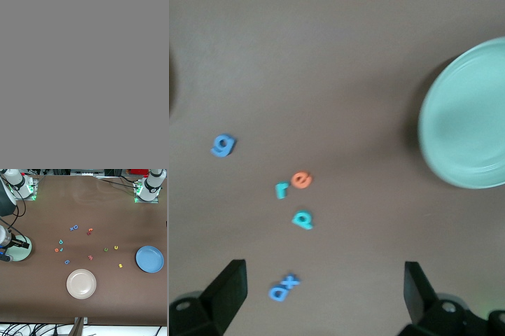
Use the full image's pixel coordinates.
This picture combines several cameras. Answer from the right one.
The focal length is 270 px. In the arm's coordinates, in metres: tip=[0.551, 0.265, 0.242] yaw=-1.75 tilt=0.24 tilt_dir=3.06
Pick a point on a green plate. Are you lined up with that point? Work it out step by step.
Green plate: pixel (494, 112)
Where the gripper would land: (332, 151)
Gap right in the image ~ 0.227 m
Gap up in the image ~ 0.055 m
Image right, in the arm's axes = (cos(yaw), sin(yaw)) = (cos(-1.75), sin(-1.75)) = (-0.178, -0.984)
Image up, in the arm's axes = (-sin(yaw), cos(yaw)) = (0.984, -0.178)
Move = gap right * image right + gap up * image up = 0.227 * (-0.178, -0.984) + 0.055 * (0.984, -0.178) = (0.014, -0.233) m
New position = tip + move = (0.551, 0.265) + (0.014, -0.233) = (0.565, 0.032) m
Length of the move = sqrt(0.014**2 + (-0.233)**2) = 0.233 m
Lined up (within 0.02 m)? 0.233 >= 0.02, so no
